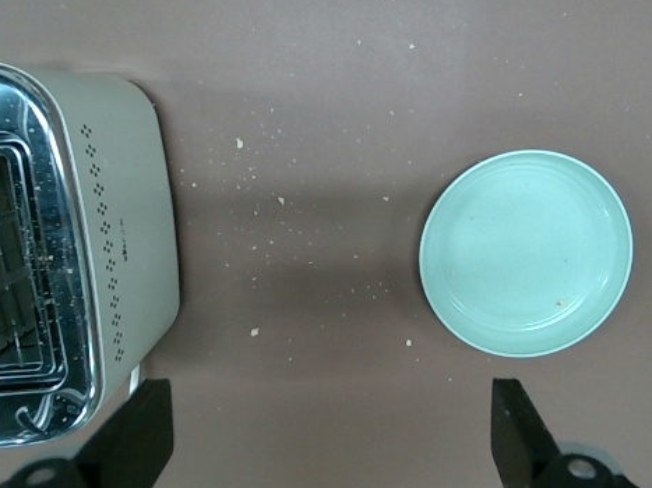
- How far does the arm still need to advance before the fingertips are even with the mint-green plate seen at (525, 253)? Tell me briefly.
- 35.2 cm.
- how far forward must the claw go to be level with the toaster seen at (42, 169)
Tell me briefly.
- Roughly 16.2 cm.
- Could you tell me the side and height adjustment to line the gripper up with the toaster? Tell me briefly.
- Move 18.4 cm left and 5.8 cm up.
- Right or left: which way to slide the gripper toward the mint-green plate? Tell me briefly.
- It's right for the mint-green plate.
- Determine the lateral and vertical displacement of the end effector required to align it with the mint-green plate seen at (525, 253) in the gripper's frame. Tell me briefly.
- Move the gripper 16.1 cm right and 3.3 cm down.
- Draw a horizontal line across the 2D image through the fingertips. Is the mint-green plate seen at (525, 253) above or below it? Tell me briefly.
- The mint-green plate seen at (525, 253) appears above the fingertips in the 2D image.
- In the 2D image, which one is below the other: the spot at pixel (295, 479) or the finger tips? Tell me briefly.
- The spot at pixel (295, 479) appears below the finger tips in the 2D image.
